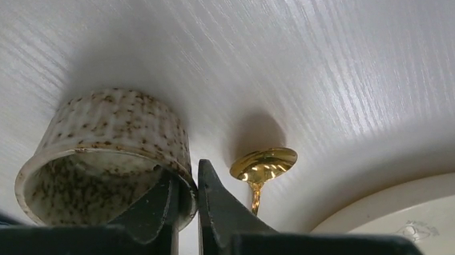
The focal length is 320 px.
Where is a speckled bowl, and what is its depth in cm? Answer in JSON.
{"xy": [108, 142], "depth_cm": 10.4}
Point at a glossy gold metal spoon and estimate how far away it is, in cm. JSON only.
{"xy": [258, 167], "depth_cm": 16.0}
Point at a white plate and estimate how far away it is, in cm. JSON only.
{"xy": [383, 213], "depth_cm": 18.4}
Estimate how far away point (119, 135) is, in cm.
10.8
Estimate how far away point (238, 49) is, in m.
0.127
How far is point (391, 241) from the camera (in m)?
0.033
